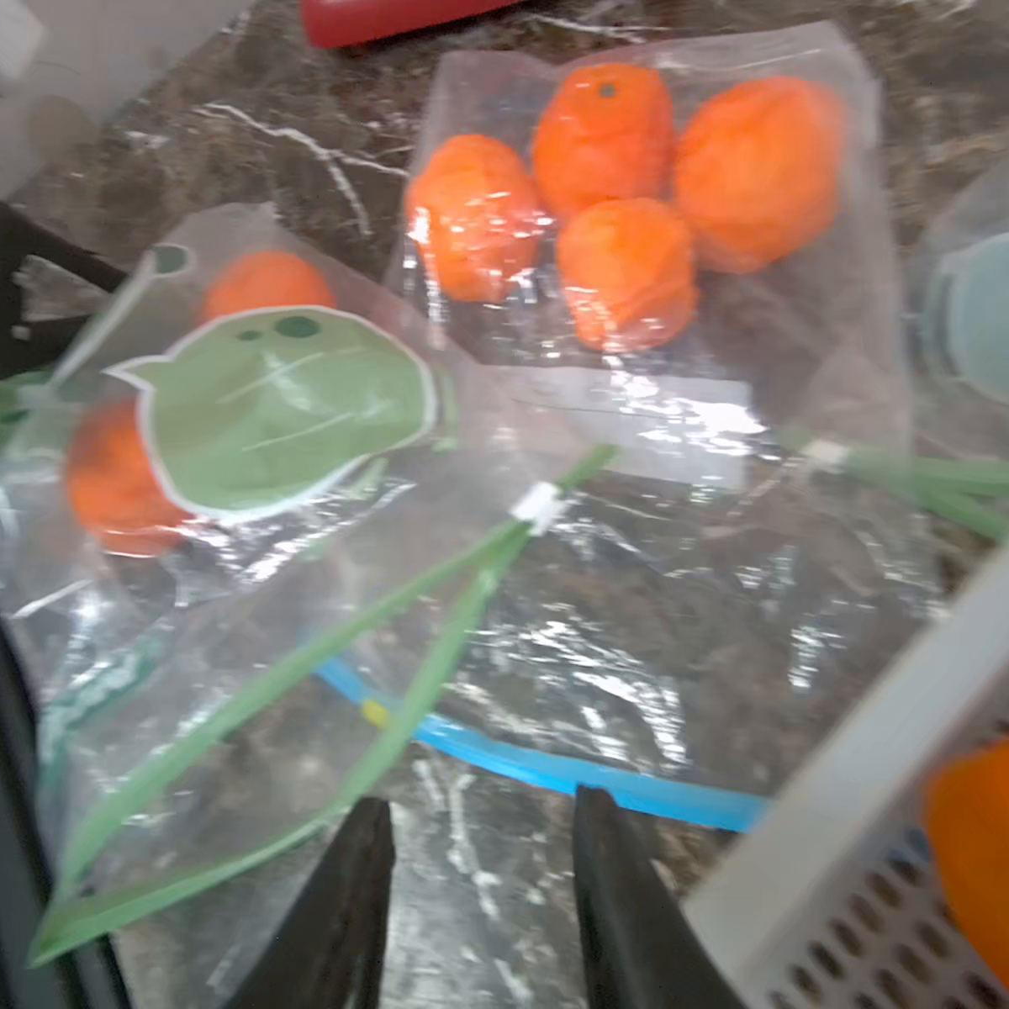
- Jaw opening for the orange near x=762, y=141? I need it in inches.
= 2.7
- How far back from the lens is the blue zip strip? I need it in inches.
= 8.2
